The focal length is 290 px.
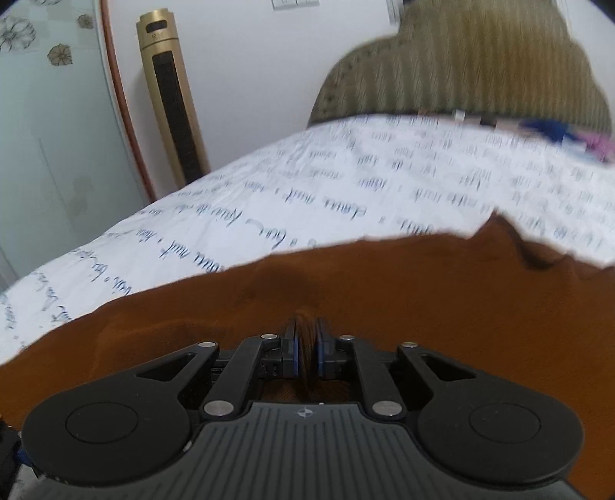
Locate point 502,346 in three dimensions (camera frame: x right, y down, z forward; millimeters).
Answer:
(126, 57, 144)

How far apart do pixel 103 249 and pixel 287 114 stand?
917 millimetres

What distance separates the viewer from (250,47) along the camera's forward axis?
84.6 cm

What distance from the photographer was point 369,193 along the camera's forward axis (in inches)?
12.50

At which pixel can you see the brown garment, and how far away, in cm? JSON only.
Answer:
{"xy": [384, 308], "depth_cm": 18.6}

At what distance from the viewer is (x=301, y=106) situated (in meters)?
0.99

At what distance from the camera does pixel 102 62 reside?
71.6 centimetres

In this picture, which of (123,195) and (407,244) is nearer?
(407,244)

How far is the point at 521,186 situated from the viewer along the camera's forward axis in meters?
0.31

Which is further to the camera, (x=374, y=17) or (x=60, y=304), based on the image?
(x=374, y=17)

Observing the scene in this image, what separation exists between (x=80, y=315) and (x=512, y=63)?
5.288 ft

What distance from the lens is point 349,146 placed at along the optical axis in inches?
17.56

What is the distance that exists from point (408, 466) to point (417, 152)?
445 millimetres

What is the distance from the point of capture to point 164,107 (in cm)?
73.9

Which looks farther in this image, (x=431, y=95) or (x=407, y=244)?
(x=431, y=95)

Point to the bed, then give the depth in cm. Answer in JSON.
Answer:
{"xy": [308, 185], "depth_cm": 34.2}

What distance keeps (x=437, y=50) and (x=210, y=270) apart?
1182 mm

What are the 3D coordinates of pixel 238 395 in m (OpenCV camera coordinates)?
(-0.015, 0.033, 0.061)

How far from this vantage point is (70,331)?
0.605ft
